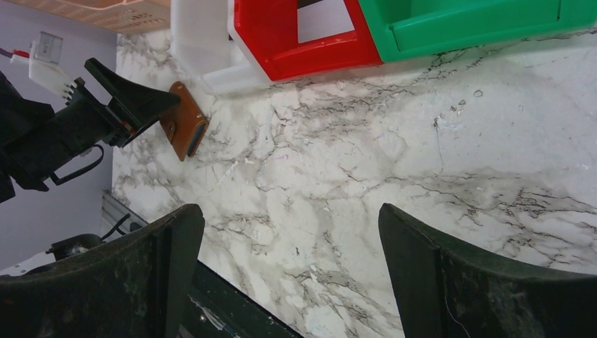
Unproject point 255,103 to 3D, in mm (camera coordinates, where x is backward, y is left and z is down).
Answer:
(-376, 56, -83)

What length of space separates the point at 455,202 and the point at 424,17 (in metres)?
0.134

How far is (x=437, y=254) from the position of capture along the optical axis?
0.084 metres

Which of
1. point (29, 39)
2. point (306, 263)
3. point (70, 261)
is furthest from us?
point (29, 39)

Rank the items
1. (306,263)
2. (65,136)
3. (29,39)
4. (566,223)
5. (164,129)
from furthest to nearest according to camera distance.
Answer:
1. (29,39)
2. (164,129)
3. (65,136)
4. (306,263)
5. (566,223)

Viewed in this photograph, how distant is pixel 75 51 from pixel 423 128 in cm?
74.4

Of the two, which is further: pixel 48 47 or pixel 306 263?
pixel 48 47

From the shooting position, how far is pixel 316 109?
31.6 centimetres

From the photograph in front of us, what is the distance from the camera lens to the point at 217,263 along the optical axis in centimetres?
44.4

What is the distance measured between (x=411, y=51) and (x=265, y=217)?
243mm

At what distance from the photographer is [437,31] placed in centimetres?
19.8

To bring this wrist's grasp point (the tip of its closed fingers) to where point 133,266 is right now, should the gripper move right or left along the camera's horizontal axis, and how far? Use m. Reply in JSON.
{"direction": "left", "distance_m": 0.043}

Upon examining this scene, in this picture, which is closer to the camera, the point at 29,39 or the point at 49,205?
the point at 29,39

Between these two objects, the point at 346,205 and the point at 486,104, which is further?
the point at 346,205

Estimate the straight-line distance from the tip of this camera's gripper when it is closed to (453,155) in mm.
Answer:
150

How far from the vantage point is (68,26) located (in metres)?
0.632

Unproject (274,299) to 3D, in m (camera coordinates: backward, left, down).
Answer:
(-0.368, 0.031, 0.155)

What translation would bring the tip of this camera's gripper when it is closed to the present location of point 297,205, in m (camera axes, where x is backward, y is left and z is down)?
(-0.188, -0.002, 0.019)

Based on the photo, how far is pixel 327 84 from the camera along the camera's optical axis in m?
0.306

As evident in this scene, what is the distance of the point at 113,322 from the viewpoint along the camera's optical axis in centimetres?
7.8

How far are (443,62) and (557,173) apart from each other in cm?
10.9

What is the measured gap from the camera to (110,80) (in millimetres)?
386

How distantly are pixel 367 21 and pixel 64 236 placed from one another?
82.8cm

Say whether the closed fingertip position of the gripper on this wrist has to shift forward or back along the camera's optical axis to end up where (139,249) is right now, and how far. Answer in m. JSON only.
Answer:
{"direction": "back", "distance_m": 0.058}

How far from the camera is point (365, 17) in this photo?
0.698ft

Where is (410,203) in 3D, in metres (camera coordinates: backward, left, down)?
(-0.255, -0.092, 0.028)

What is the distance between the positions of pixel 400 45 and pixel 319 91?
10.8cm
